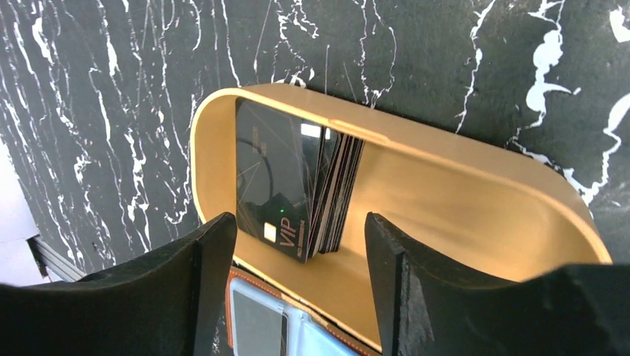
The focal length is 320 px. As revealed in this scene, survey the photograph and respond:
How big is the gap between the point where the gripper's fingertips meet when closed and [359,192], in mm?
44

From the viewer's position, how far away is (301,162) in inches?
6.30

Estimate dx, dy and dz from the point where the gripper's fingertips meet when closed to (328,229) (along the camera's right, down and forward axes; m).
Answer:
(0.015, 0.010, 0.034)

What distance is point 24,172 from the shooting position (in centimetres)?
50.8

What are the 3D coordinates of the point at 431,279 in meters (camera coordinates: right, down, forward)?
(0.025, 0.021, 0.069)

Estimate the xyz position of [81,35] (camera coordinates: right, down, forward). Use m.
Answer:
(-0.206, -0.128, 0.280)

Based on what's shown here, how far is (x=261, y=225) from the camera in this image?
194mm

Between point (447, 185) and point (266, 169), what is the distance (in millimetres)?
92

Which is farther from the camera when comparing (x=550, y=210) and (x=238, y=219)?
(x=238, y=219)

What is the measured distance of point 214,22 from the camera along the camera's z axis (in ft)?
0.641

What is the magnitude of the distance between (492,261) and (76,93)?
38.7cm

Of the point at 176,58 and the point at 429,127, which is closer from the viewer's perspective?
the point at 429,127

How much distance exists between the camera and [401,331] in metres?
0.087

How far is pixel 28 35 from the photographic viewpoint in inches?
13.08

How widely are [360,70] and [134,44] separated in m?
0.191

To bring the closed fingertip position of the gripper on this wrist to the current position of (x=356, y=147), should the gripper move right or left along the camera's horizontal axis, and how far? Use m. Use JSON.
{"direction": "right", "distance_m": 0.029}

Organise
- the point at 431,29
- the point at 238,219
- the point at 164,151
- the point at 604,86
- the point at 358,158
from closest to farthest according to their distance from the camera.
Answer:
the point at 604,86, the point at 431,29, the point at 358,158, the point at 238,219, the point at 164,151

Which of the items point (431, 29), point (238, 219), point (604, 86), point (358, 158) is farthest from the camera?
point (238, 219)

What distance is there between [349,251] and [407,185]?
0.058 meters

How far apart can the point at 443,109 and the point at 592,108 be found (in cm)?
5.2

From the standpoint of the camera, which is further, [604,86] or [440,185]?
[440,185]

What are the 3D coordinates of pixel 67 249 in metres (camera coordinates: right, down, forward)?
(-0.409, 0.113, 0.527)

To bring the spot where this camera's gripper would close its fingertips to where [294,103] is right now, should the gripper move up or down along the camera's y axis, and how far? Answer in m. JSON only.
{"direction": "up", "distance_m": 0.051}

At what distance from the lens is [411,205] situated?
16.4 cm

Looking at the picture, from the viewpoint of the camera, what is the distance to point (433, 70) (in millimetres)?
140

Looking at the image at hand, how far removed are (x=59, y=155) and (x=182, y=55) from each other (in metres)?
0.298

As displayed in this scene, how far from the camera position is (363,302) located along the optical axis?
17.3 centimetres
